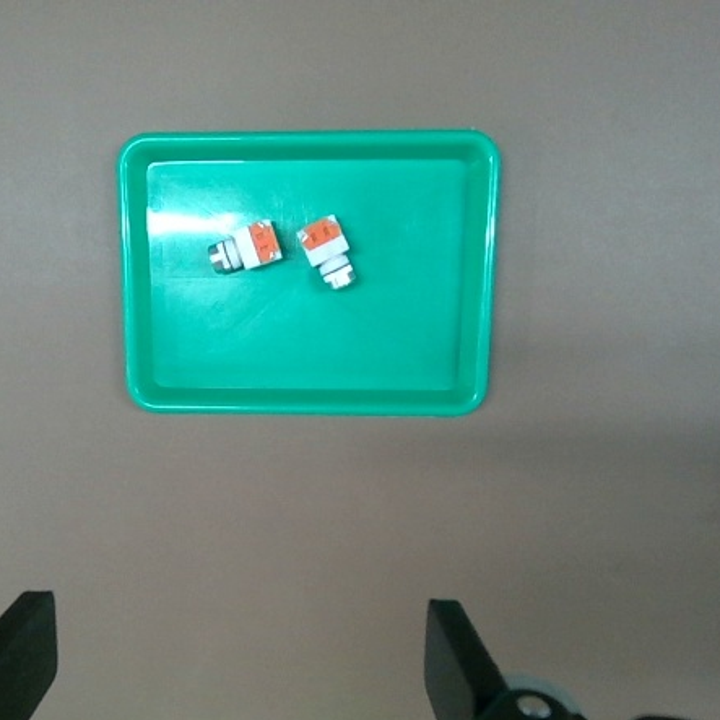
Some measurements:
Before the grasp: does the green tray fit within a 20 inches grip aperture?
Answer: Yep.
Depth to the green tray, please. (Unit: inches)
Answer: 23.9 inches.
